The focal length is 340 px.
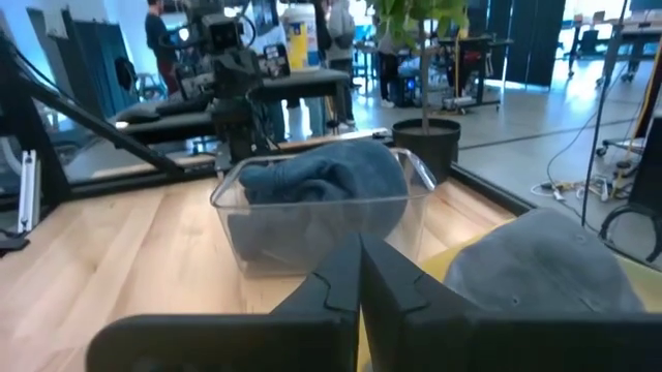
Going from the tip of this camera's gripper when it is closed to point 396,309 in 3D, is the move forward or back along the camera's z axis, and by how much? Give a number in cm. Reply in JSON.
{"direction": "back", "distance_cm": 4.3}

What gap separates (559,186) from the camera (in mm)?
2303

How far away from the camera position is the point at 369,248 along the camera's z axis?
0.09m

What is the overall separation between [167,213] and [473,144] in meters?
3.06

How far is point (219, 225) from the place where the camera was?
0.51 m

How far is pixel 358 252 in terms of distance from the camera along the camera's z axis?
8.7cm

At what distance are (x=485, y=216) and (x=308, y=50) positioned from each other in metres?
0.84

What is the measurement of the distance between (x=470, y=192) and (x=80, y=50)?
3871 millimetres

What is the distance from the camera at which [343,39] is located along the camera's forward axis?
122.94 inches

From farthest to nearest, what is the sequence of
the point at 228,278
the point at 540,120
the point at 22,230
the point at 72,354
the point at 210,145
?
the point at 540,120 → the point at 210,145 → the point at 22,230 → the point at 228,278 → the point at 72,354

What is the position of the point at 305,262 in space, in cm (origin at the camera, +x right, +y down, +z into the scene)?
(-2.7, 8.4, 37.5)

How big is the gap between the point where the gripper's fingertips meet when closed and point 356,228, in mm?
246

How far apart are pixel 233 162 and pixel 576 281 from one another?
61.8 cm

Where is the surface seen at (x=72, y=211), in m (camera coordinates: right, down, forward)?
(-0.462, 0.043, 0.599)

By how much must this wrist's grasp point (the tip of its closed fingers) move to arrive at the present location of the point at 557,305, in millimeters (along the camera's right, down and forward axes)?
(138, 58, 108)

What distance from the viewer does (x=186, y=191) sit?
0.64 m

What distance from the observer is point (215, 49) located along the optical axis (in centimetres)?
51.2

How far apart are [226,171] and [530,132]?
11.334ft

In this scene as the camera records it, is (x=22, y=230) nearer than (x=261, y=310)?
No

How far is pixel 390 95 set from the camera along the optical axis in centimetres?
402.3

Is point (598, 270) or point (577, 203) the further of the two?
point (577, 203)

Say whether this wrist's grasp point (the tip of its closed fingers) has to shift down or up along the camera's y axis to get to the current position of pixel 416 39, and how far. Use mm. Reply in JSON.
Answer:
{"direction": "up", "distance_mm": 247}

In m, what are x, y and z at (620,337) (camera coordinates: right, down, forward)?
(0.031, 0.016, 0.036)

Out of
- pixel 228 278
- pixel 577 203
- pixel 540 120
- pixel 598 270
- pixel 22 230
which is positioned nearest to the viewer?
pixel 598 270

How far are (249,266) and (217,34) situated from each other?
35.6cm

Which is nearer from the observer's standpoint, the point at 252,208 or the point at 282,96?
the point at 252,208

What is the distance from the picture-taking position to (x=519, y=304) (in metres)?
0.22
